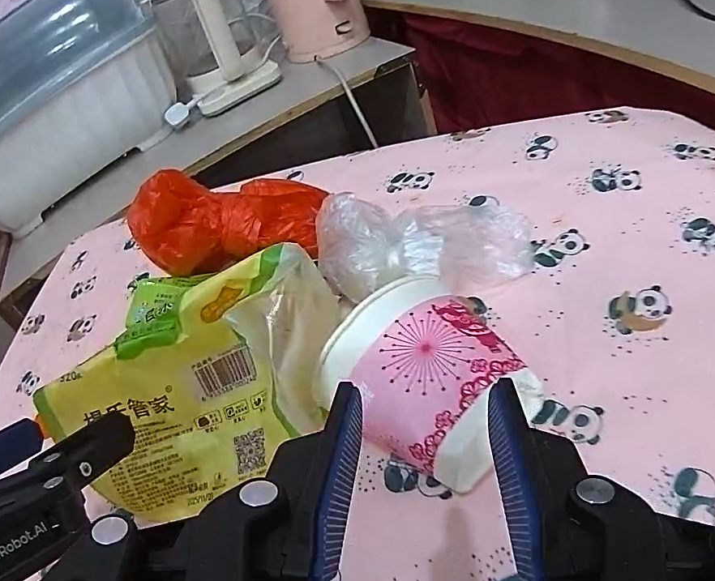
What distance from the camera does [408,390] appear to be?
21.2 cm

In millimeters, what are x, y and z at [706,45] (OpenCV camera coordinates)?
(324, -234, 349)

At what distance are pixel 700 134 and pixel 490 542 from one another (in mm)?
333

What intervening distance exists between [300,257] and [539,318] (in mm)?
131

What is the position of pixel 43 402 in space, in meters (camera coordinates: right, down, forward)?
(-0.161, 0.056, 0.214)

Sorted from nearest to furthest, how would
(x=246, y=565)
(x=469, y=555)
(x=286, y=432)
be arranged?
(x=246, y=565) → (x=469, y=555) → (x=286, y=432)

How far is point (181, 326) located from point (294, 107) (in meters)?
0.500

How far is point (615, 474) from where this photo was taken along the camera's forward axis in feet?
0.614

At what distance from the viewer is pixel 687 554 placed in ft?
0.196

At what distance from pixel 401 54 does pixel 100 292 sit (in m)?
0.515

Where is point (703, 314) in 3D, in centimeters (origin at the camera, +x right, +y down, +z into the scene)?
(17.8, 1.4, 21.7)

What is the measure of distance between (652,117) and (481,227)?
0.206 meters

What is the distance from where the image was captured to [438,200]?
355 mm

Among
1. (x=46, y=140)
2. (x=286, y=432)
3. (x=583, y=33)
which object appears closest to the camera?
(x=286, y=432)

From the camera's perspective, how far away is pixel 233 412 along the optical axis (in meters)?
0.245

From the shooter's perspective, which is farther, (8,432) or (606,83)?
(606,83)

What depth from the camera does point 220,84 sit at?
28.19 inches

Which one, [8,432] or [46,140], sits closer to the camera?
[8,432]

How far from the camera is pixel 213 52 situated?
2.241 ft

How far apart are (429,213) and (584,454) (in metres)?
0.157

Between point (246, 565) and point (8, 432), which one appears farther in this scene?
point (8, 432)

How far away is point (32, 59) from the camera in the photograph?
22.60 inches

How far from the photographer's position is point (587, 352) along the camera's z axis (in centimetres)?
23.4
